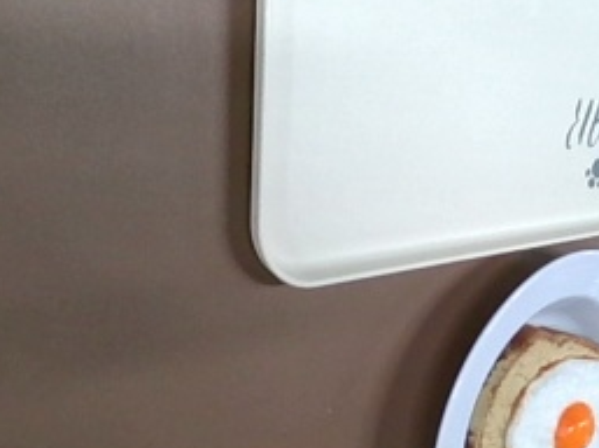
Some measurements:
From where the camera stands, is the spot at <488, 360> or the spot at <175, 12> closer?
the spot at <175, 12>
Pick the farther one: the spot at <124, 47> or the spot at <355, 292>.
the spot at <355, 292>
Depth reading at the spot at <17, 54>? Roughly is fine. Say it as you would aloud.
thirty-four centimetres
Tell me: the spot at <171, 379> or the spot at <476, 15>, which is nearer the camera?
the spot at <171, 379>
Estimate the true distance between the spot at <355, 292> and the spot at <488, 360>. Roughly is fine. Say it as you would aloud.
nine centimetres
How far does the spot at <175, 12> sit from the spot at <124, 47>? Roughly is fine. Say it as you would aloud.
three centimetres
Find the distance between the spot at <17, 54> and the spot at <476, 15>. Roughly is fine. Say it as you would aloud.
twenty-four centimetres
